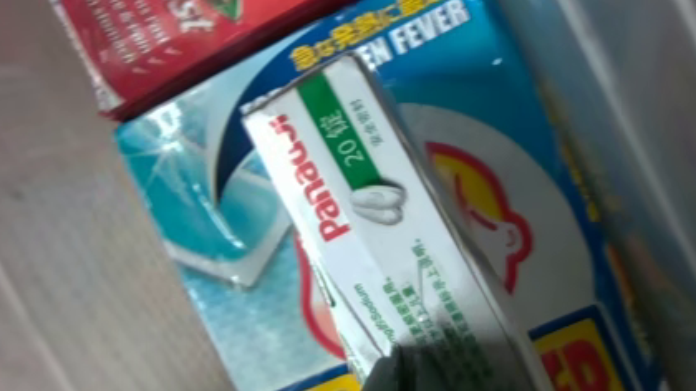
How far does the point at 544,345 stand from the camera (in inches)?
5.16

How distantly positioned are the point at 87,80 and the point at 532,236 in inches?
5.72

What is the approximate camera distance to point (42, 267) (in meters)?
0.193

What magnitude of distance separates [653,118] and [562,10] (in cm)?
4.1

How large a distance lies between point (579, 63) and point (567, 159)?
0.038 metres

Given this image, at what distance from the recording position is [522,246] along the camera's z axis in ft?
0.427

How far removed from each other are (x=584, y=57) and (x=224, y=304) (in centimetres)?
12.1

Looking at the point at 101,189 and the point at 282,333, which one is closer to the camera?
the point at 282,333

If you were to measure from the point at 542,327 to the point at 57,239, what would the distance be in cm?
15.8

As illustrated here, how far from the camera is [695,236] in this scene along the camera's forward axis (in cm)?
14.9

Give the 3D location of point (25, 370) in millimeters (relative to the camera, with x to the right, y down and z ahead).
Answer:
(-112, 62, 200)

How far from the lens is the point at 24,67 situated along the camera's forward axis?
183 millimetres

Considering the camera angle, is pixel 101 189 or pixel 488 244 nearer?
pixel 488 244

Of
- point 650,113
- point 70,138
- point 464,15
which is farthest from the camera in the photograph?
point 70,138

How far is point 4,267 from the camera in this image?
196mm

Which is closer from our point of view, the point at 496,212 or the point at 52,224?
the point at 496,212

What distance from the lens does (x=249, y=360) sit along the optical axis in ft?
0.474

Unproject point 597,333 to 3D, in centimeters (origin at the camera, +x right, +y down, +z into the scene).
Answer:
(6.3, 3.5, 12.8)

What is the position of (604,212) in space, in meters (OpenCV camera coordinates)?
(0.077, 0.005, 0.153)

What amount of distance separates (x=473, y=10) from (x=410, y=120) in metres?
0.030

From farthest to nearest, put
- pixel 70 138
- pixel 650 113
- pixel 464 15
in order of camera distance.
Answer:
1. pixel 70 138
2. pixel 650 113
3. pixel 464 15

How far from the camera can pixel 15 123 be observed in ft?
0.613

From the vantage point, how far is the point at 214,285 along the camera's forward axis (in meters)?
0.145
